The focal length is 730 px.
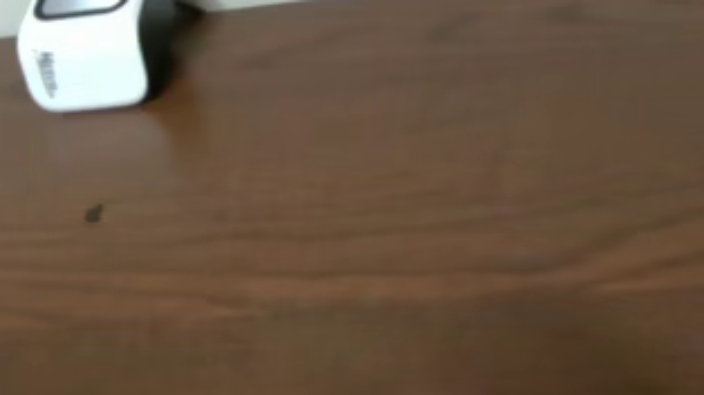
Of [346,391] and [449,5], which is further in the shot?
[449,5]

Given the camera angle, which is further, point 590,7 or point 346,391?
point 590,7

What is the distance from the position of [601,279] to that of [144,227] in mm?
233

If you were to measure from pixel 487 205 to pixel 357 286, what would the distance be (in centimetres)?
8.0

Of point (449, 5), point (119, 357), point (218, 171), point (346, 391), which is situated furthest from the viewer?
point (449, 5)

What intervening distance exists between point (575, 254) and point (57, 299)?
24.7 centimetres

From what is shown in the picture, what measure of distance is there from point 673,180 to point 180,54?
0.37 metres

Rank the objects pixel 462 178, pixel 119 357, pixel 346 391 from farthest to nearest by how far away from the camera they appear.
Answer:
pixel 462 178, pixel 119 357, pixel 346 391

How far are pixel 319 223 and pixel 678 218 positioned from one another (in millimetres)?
172

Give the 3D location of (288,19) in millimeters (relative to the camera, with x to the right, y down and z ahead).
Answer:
(-52, -145, 581)

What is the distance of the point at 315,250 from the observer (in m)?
0.36

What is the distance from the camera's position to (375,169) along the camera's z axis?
1.333ft

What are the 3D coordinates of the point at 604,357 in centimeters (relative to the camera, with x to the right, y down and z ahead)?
(9.7, 6.1, 28.9)

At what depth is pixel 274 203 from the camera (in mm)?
396

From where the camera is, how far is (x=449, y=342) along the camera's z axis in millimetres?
305

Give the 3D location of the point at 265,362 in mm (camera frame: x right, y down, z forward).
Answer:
(-36, 68, 311)

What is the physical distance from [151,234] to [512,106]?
8.68 inches

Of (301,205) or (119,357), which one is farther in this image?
(301,205)

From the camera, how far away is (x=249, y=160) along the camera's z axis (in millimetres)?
431

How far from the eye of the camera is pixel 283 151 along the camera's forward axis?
17.08 inches

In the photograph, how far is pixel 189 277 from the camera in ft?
1.18

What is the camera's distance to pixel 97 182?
0.43 meters

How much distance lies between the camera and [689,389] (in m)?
0.27
